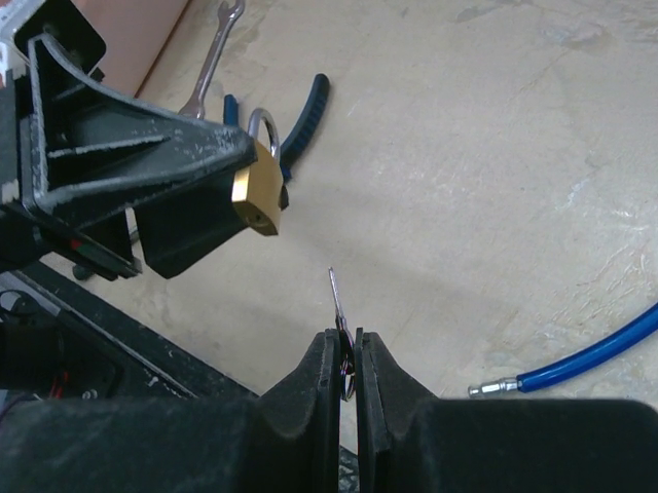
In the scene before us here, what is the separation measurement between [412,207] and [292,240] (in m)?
0.11

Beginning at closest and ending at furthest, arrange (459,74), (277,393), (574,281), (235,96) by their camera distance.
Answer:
1. (277,393)
2. (574,281)
3. (459,74)
4. (235,96)

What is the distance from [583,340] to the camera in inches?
10.81

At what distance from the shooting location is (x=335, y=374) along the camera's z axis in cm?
10.1

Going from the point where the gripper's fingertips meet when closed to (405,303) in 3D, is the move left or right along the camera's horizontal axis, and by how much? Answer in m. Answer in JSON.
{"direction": "right", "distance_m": 0.051}

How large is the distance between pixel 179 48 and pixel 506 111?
0.41 m

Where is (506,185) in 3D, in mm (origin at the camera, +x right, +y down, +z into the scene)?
(133, -46, 326)

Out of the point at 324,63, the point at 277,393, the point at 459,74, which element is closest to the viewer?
the point at 277,393

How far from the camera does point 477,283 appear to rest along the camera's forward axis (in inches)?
12.40

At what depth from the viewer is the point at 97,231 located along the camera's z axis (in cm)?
20.3

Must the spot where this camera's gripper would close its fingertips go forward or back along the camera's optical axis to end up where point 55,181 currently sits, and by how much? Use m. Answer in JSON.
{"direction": "forward", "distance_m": 0.033}

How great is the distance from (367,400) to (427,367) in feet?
0.81

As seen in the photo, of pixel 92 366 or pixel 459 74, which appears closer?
pixel 459 74

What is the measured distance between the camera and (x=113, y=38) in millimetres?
502

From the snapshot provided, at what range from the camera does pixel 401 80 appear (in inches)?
15.56

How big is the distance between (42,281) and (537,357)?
1.771 ft

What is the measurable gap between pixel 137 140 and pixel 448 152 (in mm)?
242

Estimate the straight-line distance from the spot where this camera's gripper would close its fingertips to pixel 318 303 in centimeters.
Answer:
22.3

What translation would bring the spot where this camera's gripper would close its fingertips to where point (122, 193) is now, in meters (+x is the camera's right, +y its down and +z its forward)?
(-0.088, -0.049, 0.033)

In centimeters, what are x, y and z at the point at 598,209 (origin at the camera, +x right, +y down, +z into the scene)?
(18.4, -2.6, 29.2)

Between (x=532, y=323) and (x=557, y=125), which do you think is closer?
(x=532, y=323)

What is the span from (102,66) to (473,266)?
45.2 cm

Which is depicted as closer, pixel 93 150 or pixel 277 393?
pixel 277 393

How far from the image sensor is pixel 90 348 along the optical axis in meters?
0.46

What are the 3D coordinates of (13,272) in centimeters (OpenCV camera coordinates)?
(-38.9, 3.3, 57.1)

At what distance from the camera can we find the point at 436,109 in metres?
0.37

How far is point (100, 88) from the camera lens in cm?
20.2
